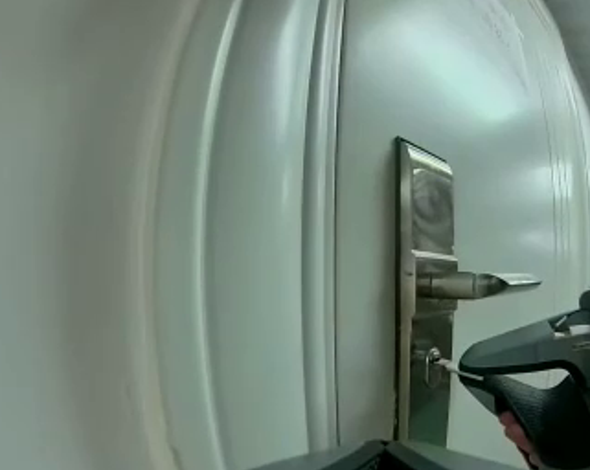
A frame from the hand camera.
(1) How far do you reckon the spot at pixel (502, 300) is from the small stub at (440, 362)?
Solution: 16.7 centimetres
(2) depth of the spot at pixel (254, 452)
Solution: 12.0 centimetres
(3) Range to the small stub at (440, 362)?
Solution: 20.1 centimetres
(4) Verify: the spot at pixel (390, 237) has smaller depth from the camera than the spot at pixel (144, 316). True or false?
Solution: False
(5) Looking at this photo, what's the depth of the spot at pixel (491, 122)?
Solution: 31.9 centimetres
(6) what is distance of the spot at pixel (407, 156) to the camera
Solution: 22.0 centimetres
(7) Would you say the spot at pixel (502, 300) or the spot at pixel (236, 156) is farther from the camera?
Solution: The spot at pixel (502, 300)
